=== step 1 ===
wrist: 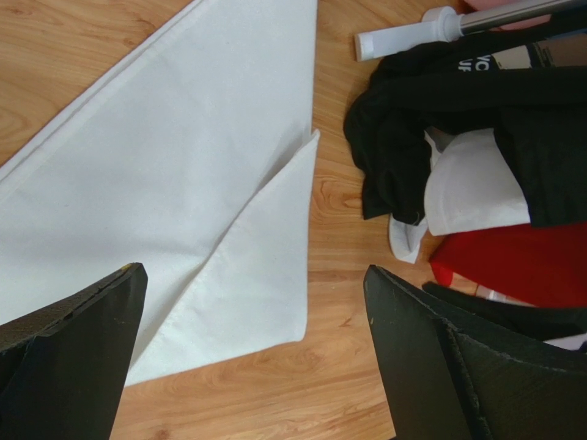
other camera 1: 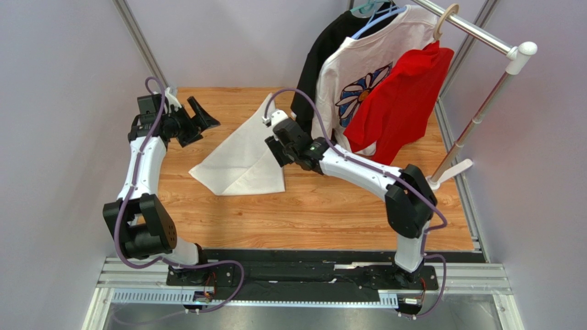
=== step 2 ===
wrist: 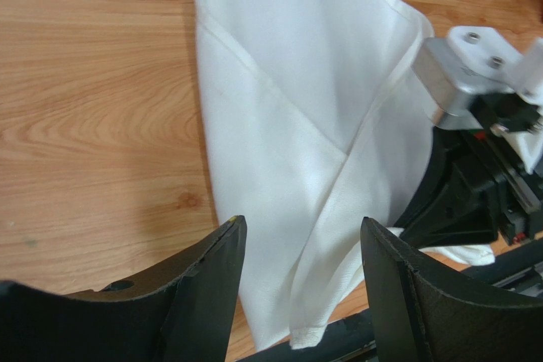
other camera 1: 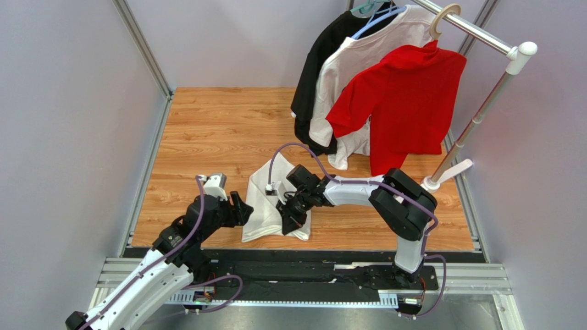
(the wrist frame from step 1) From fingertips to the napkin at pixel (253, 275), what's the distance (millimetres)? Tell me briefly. 260mm from the fingertips.
